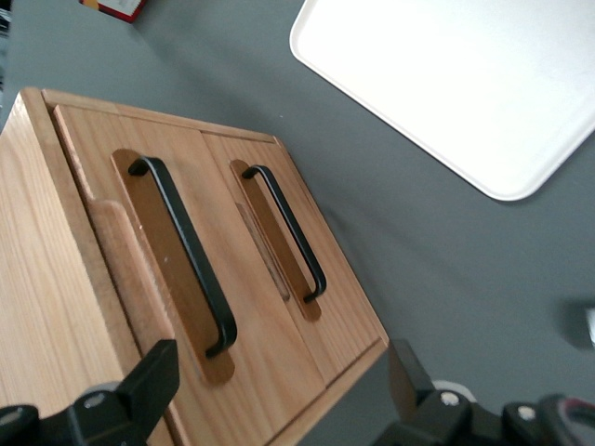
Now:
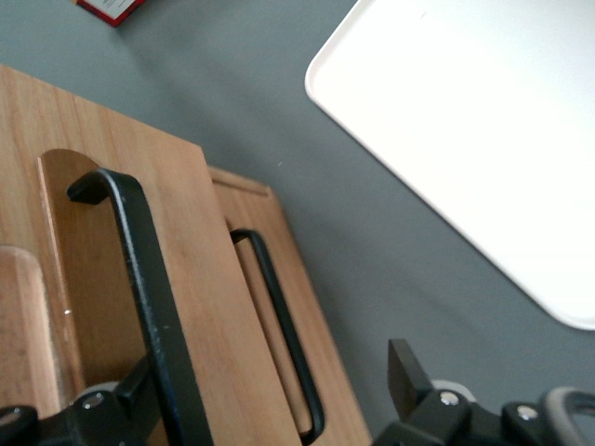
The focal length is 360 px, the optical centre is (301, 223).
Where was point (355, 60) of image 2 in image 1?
[327, 19]
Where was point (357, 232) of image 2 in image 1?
[346, 160]
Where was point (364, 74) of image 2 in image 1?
[335, 30]
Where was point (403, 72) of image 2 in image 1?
[365, 22]
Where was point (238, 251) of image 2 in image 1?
[253, 183]
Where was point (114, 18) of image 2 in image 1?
[130, 14]
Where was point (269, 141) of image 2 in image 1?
[270, 99]
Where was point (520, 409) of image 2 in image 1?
on the gripper
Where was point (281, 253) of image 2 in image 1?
[289, 184]
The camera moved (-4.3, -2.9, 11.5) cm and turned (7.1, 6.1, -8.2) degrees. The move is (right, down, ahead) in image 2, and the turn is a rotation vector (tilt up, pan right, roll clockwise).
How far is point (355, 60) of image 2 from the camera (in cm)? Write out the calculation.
In image 1: (327, 19)
Lens distortion: small
With the camera's turn undone = (327, 19) rotated by (-7.1, -6.1, 8.2) degrees = (312, 78)
Disparity in x = 312 - 355 = -43 px
Pixels from centre = 312 - 301 = 11 px
Depth = (focal length * move right - pixels from centre * move ahead) / disparity = (360 * (-4.3) - 11 * 11.5) / (-43) = (-1548 - 126.5) / (-43) = -1674.5 / (-43) = 38.9 cm
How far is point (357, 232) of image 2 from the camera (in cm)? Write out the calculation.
In image 1: (346, 160)
Lens distortion: small
With the camera's turn undone = (346, 160) rotated by (-7.1, -6.1, 8.2) degrees = (312, 210)
Disparity in x = 312 - 357 = -45 px
Pixels from centre = 312 - 301 = 11 px
Depth = (focal length * move right - pixels from centre * move ahead) / disparity = (360 * (-4.3) - 11 * 11.5) / (-45) = (-1548 - 126.5) / (-45) = -1674.5 / (-45) = 37.2 cm
